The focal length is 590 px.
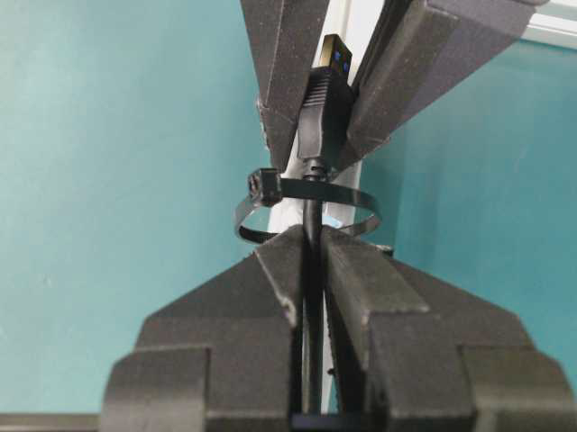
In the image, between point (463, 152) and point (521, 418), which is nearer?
point (521, 418)

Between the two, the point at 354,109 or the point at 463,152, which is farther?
the point at 463,152

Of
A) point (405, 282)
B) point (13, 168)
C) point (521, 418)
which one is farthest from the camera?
point (13, 168)

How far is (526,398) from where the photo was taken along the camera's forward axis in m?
0.067

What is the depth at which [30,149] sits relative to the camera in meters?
0.235

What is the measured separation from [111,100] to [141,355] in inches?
7.51

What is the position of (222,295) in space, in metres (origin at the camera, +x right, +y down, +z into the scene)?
(-0.010, 0.011, 0.094)

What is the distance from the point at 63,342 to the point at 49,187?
2.42 inches

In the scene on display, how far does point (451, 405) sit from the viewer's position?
6.7cm

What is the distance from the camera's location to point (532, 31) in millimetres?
258

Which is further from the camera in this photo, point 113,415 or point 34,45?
point 34,45

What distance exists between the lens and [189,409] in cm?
6.6

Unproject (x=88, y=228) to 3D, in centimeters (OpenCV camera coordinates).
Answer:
(-7.7, 0.1, 22.9)

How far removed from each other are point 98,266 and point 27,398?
0.173ft

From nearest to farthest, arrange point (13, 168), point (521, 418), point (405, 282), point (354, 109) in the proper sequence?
1. point (521, 418)
2. point (405, 282)
3. point (354, 109)
4. point (13, 168)

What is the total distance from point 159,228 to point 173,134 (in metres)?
0.040

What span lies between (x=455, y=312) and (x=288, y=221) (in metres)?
0.115

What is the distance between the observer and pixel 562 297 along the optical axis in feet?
0.766

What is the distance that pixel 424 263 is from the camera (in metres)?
0.234

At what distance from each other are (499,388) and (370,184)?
17.7cm

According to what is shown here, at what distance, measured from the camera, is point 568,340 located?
0.229 metres

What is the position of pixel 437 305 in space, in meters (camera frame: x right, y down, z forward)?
(0.023, 0.012, 0.088)

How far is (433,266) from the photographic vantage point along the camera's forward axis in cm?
23.4
